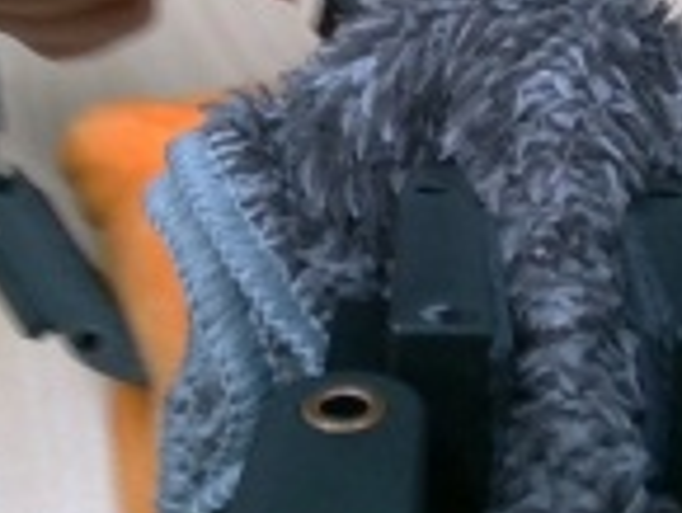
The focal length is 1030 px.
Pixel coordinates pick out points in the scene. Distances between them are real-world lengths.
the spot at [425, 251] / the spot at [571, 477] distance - 2cm
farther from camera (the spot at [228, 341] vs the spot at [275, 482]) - the spot at [228, 341]
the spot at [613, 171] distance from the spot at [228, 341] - 4cm
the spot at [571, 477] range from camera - 8cm
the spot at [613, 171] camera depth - 10cm
